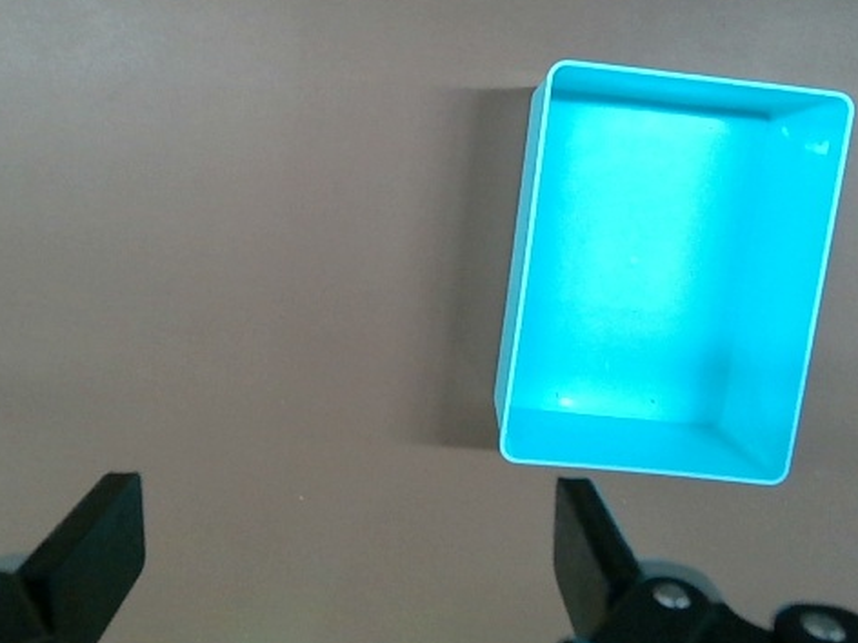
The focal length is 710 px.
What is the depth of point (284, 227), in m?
0.643
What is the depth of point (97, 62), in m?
0.621
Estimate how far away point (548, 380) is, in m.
0.665
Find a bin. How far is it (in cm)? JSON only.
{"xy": [655, 442], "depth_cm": 62.4}
